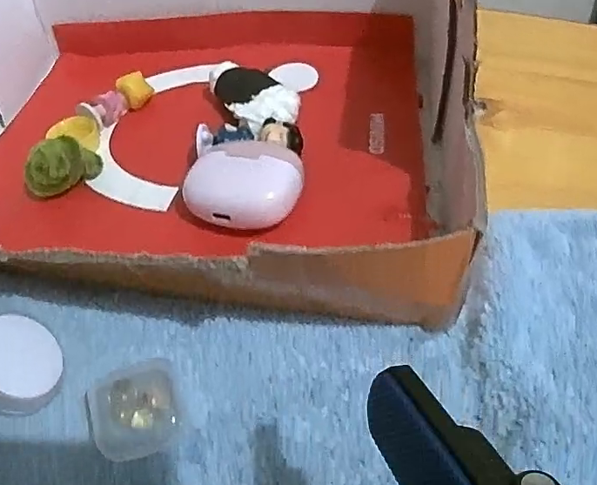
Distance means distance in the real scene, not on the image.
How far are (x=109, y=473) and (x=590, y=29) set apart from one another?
463mm

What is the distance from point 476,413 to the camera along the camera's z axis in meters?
0.182

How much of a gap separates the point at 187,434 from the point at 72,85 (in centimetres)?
26.2

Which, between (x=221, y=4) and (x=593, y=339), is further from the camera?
(x=221, y=4)

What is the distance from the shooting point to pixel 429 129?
11.03 inches

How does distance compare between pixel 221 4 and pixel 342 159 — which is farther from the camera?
pixel 221 4

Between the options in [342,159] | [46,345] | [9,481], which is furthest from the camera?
[342,159]

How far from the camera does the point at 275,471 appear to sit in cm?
17.0

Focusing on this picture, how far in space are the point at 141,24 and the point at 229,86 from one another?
0.103 meters

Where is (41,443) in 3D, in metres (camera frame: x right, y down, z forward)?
(-0.090, 0.076, 0.172)

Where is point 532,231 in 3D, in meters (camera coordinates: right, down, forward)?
(0.110, -0.004, 0.233)

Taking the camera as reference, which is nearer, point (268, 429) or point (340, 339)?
point (268, 429)

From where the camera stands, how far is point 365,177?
25.5cm

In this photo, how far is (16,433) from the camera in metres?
0.174

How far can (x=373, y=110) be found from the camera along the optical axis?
29.3 cm

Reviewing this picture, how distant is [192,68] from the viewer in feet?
1.102

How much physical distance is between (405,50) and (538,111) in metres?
0.093

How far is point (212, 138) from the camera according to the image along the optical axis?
0.264 metres

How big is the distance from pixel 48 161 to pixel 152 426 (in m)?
0.140

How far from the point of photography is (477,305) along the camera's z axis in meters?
0.208

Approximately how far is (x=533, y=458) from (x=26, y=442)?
7.20 inches

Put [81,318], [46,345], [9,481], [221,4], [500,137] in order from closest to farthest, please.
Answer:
[9,481] < [46,345] < [81,318] < [500,137] < [221,4]

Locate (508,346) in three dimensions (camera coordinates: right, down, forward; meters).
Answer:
(0.083, 0.039, 0.195)
